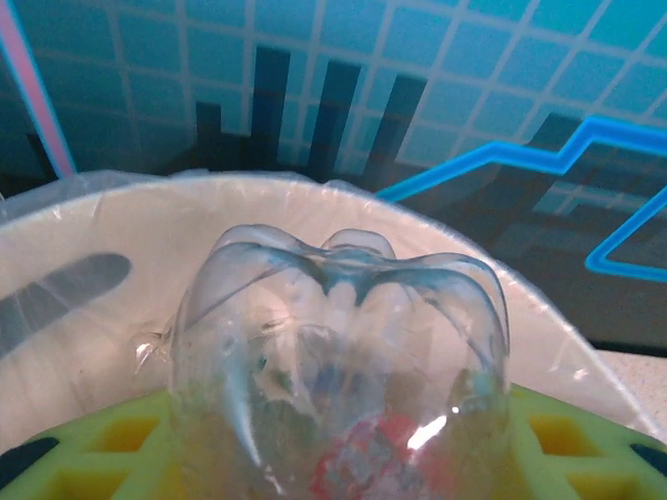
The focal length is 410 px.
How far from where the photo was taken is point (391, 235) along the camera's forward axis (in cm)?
17.0

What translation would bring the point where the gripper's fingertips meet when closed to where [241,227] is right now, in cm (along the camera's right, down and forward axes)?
(-3.9, -4.3, 7.1)

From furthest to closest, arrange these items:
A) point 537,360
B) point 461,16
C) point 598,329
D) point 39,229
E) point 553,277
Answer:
point 598,329 > point 553,277 > point 461,16 > point 537,360 > point 39,229

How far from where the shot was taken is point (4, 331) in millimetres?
144

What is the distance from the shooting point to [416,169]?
30.8 cm

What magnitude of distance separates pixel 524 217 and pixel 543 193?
0.029 metres

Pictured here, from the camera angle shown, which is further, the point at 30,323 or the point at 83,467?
the point at 30,323

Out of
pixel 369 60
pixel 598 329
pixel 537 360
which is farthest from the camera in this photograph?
pixel 598 329

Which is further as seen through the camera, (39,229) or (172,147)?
(172,147)

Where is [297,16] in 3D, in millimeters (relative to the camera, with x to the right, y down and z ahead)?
(-20, -129, 223)

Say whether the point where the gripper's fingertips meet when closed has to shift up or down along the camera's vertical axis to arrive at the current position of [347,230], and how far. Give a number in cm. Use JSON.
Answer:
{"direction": "up", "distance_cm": 4.2}

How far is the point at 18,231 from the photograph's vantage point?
128 mm

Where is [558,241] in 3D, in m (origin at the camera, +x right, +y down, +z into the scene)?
(0.207, -0.008, 0.371)

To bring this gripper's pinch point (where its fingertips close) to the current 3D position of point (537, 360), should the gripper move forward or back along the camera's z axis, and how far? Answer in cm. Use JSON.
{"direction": "forward", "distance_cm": 6.2}

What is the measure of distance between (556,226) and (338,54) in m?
0.244

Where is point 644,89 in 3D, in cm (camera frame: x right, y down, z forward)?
(19.7, -10.2, 25.4)

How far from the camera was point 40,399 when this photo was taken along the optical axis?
0.560ft

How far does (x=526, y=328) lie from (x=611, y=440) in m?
0.097

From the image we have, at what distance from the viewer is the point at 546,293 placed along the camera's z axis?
43.7 centimetres

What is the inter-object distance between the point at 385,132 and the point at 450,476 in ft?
0.831

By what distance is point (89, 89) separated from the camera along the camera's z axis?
0.846 ft

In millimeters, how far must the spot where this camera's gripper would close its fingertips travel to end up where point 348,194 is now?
93

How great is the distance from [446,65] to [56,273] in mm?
229

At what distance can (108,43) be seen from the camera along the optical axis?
235mm

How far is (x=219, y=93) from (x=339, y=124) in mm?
81

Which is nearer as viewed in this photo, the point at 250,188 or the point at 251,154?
the point at 250,188

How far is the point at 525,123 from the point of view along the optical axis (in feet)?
0.902
